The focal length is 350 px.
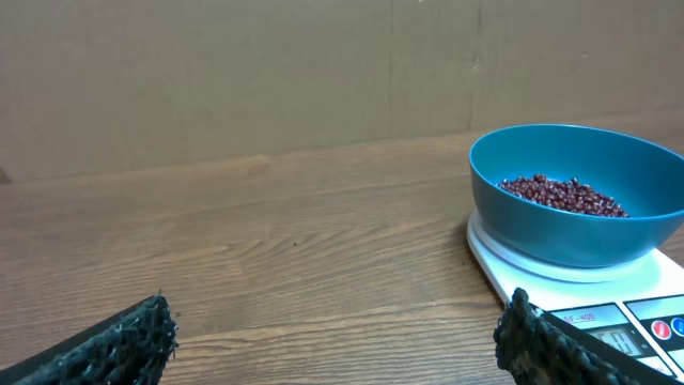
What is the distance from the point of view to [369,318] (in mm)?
295

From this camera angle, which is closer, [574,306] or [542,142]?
[574,306]

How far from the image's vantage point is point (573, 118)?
0.65m

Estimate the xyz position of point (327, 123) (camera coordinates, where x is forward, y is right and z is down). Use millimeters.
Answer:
(605, -28, -122)

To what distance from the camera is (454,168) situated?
50.9 cm

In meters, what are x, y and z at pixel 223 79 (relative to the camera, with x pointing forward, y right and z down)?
(0.550, -0.191, -0.181)

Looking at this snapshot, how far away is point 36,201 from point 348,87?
522mm

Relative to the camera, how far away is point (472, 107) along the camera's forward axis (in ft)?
2.04

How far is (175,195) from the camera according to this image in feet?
1.68

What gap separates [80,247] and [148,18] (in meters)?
0.33

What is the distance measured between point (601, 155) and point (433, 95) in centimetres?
31.1

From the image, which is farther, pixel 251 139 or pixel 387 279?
pixel 251 139

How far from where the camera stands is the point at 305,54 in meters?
0.55

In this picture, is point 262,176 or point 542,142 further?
point 262,176

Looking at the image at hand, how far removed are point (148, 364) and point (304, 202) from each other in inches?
14.95

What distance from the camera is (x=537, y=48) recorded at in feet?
1.92

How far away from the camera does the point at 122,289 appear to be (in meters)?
0.35

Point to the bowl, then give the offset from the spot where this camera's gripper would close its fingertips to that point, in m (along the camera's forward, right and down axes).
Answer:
[565, 231], offset (0.147, 0.157, -0.007)
